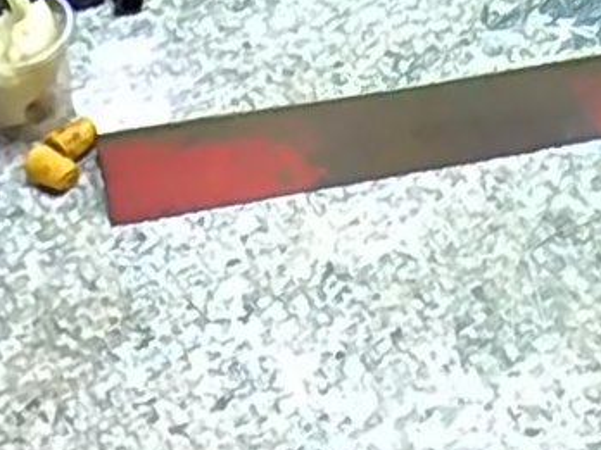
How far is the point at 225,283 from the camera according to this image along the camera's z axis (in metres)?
0.398

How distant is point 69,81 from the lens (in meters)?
0.461

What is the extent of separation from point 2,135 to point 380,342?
0.189m

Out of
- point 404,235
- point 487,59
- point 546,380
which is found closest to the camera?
point 546,380

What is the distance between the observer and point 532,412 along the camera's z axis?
0.357m

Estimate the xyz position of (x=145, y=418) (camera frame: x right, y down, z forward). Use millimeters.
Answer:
(-53, 66, 361)

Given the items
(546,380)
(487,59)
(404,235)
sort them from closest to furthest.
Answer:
(546,380) < (404,235) < (487,59)

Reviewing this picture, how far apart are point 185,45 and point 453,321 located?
0.193 meters

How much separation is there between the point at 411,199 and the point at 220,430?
12.7cm

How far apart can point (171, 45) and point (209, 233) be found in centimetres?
11.7

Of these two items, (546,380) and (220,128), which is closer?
(546,380)

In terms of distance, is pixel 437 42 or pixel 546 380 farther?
pixel 437 42

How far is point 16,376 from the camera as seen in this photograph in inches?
14.71

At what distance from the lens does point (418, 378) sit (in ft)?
1.208

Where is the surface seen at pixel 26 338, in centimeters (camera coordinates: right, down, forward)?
(-9.9, 4.1, 38.4)

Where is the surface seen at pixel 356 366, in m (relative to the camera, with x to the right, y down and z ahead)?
(0.020, 0.051, 0.372)

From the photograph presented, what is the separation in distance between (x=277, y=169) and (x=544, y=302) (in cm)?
11.8

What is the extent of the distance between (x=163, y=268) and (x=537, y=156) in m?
0.164

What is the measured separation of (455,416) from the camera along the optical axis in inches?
14.10

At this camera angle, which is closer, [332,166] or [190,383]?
[190,383]

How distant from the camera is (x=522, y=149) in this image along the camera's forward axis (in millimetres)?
442

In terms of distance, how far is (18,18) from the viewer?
42.4cm

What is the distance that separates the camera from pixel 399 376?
0.369 metres
